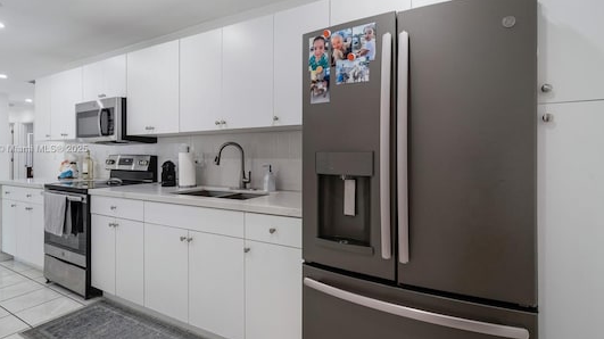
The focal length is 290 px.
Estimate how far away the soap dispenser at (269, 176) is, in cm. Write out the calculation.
Edge pixels: (269, 164), (269, 192)
Physical size ≈ 22.1 cm
Apparent size = 192 − 164 = 28 px
Distance from the camera = focal length × physical size / apparent size = 290 × 22.1 / 28 = 228.9 cm
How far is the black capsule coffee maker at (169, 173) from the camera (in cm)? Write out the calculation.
Edge pixels: (168, 160), (168, 187)
Physical size ≈ 24.8 cm
Apparent size = 187 − 160 = 27 px
Distance from the camera = focal length × physical size / apparent size = 290 × 24.8 / 27 = 266.4 cm
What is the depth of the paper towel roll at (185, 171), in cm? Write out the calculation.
Edge pixels: (186, 151), (187, 187)
Physical size ≈ 31.7 cm
Apparent size = √((187 − 186)² + (187 − 151)²) = 36 px
Distance from the camera = focal length × physical size / apparent size = 290 × 31.7 / 36 = 255.4 cm
